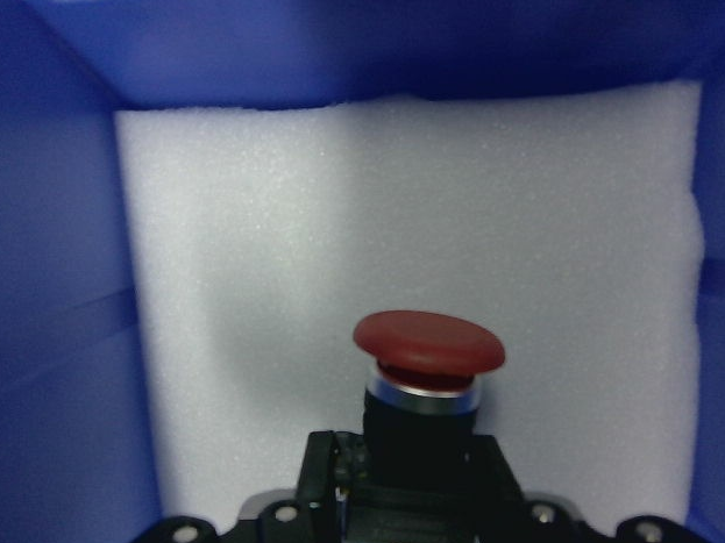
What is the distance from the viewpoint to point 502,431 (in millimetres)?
172

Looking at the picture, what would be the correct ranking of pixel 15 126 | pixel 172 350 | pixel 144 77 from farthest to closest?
pixel 172 350
pixel 144 77
pixel 15 126

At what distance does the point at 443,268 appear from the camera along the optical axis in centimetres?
16.5

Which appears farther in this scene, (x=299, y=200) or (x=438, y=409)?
(x=299, y=200)

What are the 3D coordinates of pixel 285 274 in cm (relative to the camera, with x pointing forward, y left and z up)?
(16.7, 2.4, -0.1)

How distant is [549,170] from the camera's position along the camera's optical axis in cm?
16.0

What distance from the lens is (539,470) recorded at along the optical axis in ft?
0.568

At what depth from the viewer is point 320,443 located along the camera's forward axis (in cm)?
14.9

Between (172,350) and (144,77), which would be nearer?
(144,77)

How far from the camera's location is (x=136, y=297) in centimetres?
16.8

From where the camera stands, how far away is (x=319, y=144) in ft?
0.528

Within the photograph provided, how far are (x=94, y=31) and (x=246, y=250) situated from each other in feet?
0.226

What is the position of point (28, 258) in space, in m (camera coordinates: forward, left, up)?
(0.126, 0.077, 0.003)

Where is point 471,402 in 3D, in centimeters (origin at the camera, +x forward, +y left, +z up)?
(14.0, -2.8, -3.4)

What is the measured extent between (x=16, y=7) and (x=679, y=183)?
0.581ft

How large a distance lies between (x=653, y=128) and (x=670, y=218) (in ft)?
0.088

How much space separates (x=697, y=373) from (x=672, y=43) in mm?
97

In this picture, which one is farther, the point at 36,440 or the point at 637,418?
the point at 637,418

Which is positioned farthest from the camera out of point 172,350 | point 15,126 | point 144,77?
point 172,350

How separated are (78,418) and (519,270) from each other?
0.130 m

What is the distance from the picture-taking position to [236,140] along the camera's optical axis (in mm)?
161

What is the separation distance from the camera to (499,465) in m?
0.135

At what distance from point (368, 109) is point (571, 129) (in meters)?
0.060
